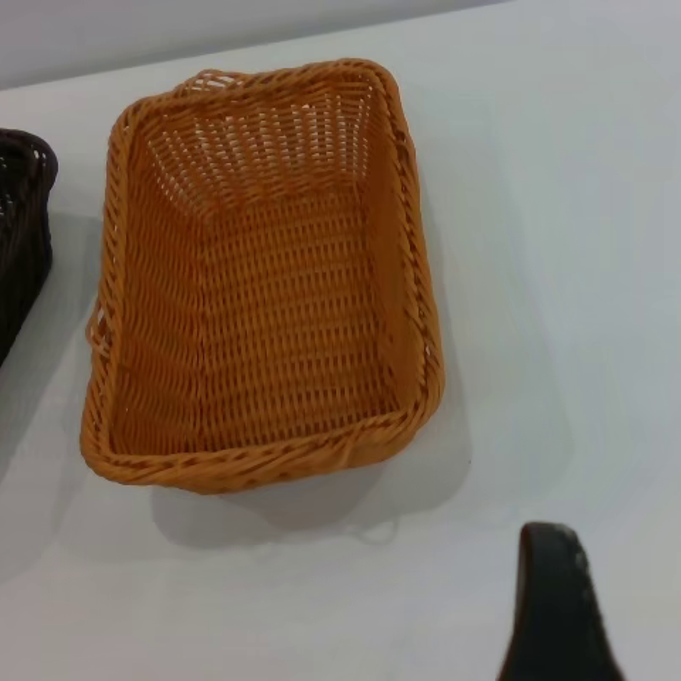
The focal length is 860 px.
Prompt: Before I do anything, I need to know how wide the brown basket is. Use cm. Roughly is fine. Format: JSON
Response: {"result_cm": 19}

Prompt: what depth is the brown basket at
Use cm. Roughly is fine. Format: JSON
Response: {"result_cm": 59}

